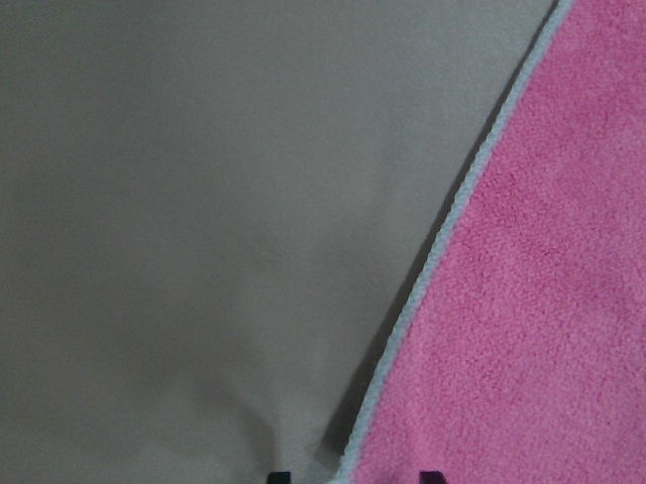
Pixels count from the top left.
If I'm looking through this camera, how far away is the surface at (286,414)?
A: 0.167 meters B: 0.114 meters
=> A
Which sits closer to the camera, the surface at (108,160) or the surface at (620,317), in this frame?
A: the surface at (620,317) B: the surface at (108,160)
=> B
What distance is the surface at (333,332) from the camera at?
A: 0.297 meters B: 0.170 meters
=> B
